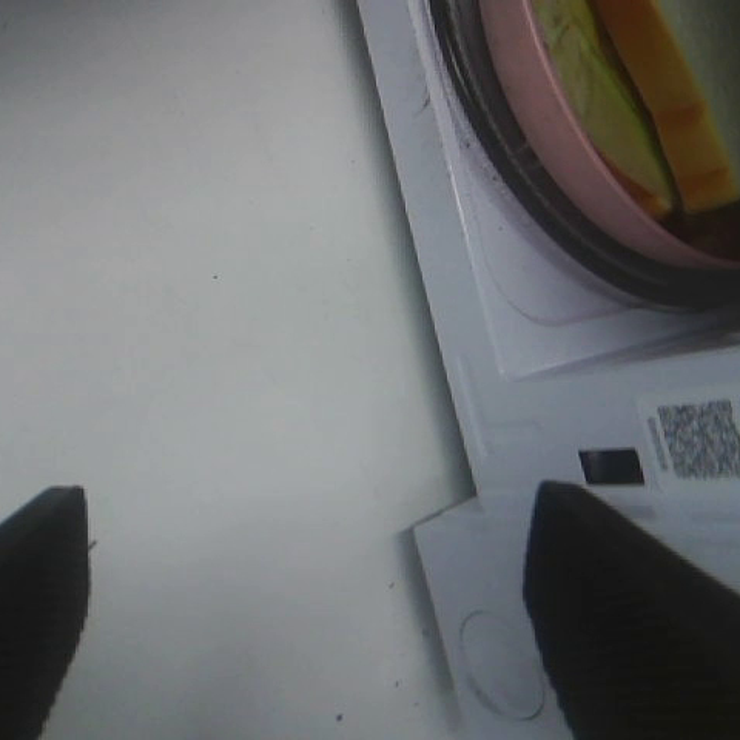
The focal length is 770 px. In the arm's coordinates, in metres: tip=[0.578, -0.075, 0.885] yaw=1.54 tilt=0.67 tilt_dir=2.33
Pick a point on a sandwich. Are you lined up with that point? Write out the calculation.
Sandwich: pixel (688, 93)
Spot straight below the gripper: (78, 474)
Offset right in the image ≈ 0.189 m
Offset up in the image ≈ 0.134 m
Image right, in the arm's axes = (cos(yaw), sin(yaw)) = (cos(1.54), sin(1.54)) = (0.031, 1.000)
Image up, in the arm's axes = (-sin(yaw), cos(yaw)) = (-1.000, 0.031)
Move = offset right × image right + offset up × image up = 0.189 × (0.031, 1.000) + 0.134 × (-1.000, 0.031) = (-0.128, 0.193) m
Goal = tip + move = (0.578, -0.075) + (-0.128, 0.193) = (0.450, 0.118) m
Length of the move = √((-0.128)² + 0.193²) = 0.232 m
Lined up (within 0.02 m)? 0.232 ≥ 0.02, so no
